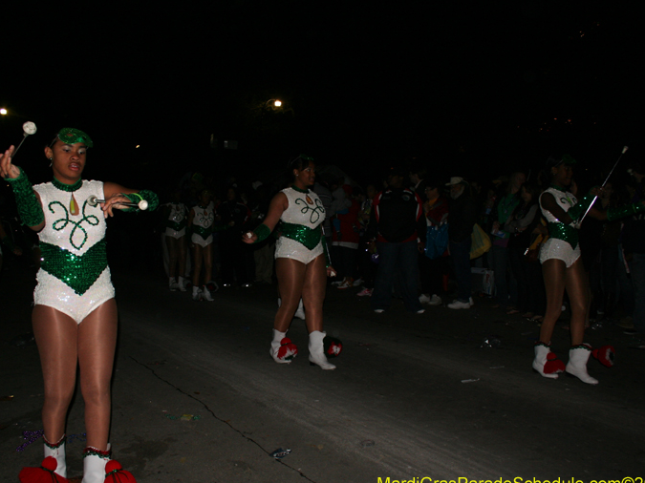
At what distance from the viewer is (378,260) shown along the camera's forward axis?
10018 mm

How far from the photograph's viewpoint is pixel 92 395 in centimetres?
326

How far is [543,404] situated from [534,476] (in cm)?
144

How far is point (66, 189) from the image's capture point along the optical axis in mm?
3393

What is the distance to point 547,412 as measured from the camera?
4.73 m

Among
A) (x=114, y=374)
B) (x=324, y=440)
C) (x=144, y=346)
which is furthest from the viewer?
(x=144, y=346)

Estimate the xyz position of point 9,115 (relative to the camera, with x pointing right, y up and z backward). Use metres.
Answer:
(-17.00, 6.87, -29.76)

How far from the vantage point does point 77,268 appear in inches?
130

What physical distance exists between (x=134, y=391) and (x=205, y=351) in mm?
1578

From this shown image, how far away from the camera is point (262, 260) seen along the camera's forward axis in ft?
45.3

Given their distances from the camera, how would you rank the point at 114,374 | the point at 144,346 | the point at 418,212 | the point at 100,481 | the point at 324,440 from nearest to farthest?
the point at 100,481
the point at 324,440
the point at 114,374
the point at 144,346
the point at 418,212

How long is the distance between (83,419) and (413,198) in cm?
638

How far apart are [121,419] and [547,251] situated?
4.27 metres

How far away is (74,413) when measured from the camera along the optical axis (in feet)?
15.2

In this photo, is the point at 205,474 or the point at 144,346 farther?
the point at 144,346

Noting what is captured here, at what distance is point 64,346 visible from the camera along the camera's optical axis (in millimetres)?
3220

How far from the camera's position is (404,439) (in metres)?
4.16

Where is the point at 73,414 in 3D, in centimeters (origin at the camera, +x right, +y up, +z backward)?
(-209, -146, -462)

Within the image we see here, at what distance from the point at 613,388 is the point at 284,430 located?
3238mm

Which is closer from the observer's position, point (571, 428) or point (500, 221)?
point (571, 428)

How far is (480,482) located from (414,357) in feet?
9.82

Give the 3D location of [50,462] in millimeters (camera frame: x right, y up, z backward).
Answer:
(-1614, -1312, -3253)

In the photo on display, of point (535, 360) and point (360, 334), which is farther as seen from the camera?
point (360, 334)
